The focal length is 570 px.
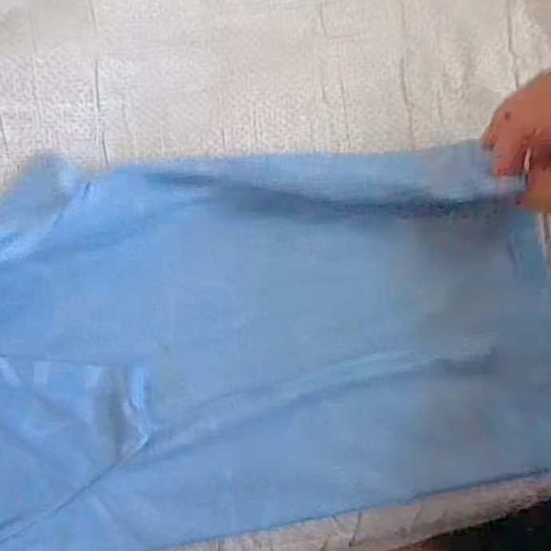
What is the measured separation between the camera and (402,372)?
1.213 feet

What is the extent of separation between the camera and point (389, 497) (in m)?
0.366

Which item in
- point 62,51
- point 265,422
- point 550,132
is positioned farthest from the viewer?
point 62,51

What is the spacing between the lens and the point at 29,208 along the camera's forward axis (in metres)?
0.378

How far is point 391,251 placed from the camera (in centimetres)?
38.8

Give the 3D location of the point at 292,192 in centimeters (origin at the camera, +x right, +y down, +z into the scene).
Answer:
(0.9, -5.2, 39.1)

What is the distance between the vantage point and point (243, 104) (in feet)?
1.378

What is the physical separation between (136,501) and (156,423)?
54 millimetres

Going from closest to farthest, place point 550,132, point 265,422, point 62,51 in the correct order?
point 550,132 → point 265,422 → point 62,51

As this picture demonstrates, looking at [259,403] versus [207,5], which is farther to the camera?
[207,5]

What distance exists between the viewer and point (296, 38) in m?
0.432

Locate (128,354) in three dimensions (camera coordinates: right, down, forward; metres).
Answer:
(-0.095, 0.052, 0.357)

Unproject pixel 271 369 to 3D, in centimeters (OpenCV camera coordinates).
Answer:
(-0.3, 6.2, 36.7)

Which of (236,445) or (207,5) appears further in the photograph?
(207,5)

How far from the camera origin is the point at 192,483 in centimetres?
34.5

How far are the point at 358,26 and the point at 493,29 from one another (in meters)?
0.089

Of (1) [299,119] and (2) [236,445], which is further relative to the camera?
(1) [299,119]

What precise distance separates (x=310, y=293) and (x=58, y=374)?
174 mm

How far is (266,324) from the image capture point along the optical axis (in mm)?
377

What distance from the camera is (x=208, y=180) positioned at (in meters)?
0.388

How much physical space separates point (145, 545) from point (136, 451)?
0.213 feet

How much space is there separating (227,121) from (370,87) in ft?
0.333

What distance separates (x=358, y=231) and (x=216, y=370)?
0.129m
